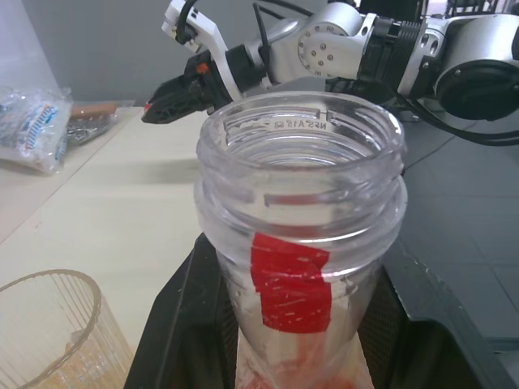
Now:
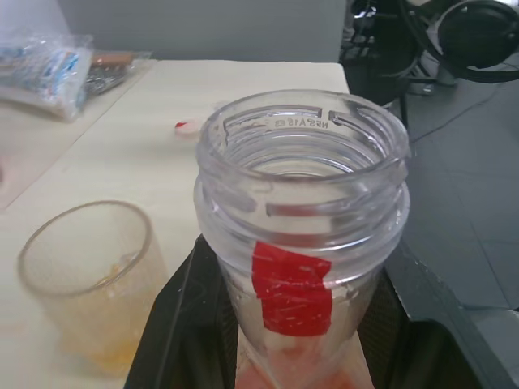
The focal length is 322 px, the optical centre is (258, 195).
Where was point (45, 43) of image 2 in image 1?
[26, 98]
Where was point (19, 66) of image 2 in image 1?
out of view
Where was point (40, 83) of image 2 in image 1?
[18, 138]
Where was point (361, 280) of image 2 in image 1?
on the gripper
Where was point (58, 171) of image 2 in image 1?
[31, 229]
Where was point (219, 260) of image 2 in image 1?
on the gripper
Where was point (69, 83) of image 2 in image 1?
[47, 137]
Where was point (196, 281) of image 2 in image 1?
on the gripper
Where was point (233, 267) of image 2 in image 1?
moved
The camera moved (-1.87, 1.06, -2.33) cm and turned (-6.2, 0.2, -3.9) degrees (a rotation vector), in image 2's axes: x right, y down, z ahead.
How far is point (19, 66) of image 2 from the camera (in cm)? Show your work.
Match in image 1: out of view, so can't triangulate
Depth by eye ≈ 48.4 cm
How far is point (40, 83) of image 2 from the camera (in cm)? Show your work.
Match in image 1: (18, 138)
Lens distortion: small
Without the rotation = (18, 138) rotated by (6.2, -0.2, 3.9) degrees = (15, 84)
Shift in x = 15 - 40 = -25 px
Pixels from centre = 15 - 258 = -243 px
Depth = (focal length × move right - pixels from centre × move ahead) / shift = (322 × (-1.87) - (-243) × (-2.33)) / (-25) = (-602.14 - 566.19) / (-25) = -1168.33 / (-25) = 46.7 cm
